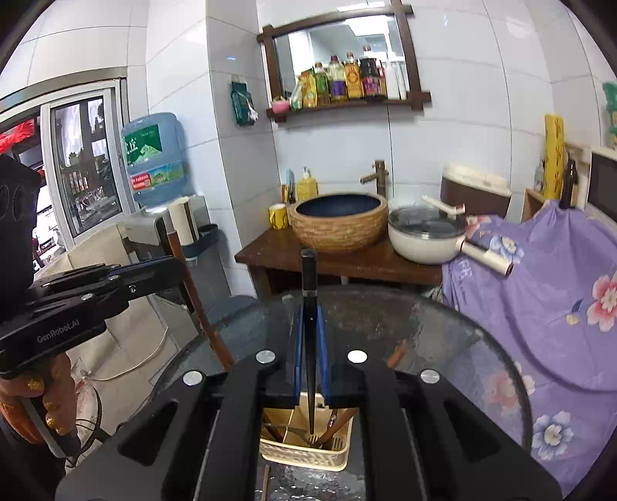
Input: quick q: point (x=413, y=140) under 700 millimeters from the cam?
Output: no
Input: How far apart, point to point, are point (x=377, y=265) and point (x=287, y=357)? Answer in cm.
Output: 71.2 centimeters
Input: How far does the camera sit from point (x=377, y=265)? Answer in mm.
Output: 753 millimeters
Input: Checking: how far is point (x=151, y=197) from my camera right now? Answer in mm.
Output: 812 millimeters
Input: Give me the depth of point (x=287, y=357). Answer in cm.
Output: 8.1 centimeters
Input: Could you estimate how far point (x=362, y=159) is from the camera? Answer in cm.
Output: 104.5 centimeters
